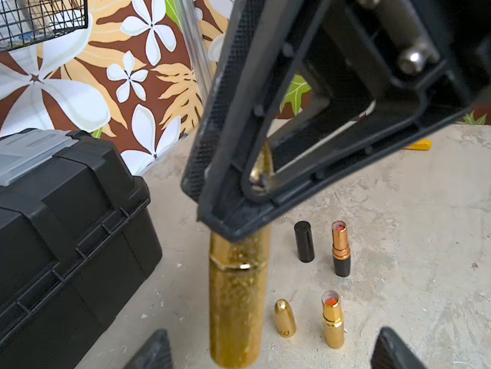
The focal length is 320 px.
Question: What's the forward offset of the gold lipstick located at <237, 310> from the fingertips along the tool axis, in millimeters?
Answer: 6

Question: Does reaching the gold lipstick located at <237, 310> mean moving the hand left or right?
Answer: left

